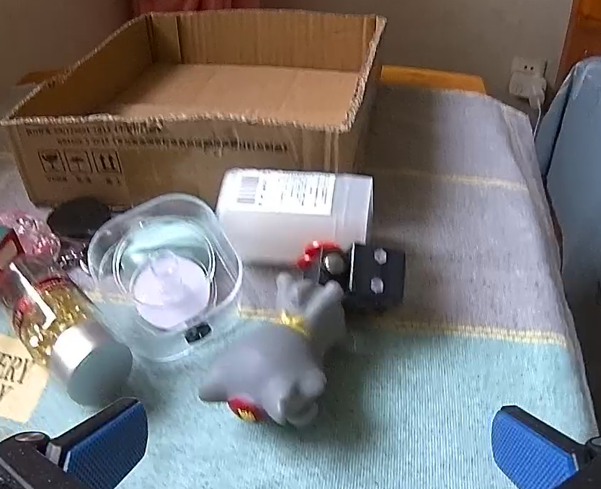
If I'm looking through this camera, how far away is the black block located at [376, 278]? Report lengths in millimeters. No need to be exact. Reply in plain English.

The camera is separated from the black block located at [376, 278] by 263 mm.

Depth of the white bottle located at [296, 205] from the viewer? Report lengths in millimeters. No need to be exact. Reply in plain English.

The white bottle located at [296, 205] appears at a camera distance of 282 mm.

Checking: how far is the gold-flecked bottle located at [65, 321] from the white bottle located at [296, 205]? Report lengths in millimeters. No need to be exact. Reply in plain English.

The distance of the gold-flecked bottle located at [65, 321] from the white bottle located at [296, 205] is about 133 mm.

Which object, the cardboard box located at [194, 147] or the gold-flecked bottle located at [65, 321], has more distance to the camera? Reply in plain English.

Between the cardboard box located at [194, 147] and the gold-flecked bottle located at [65, 321], the greater distance from the camera belongs to the cardboard box.

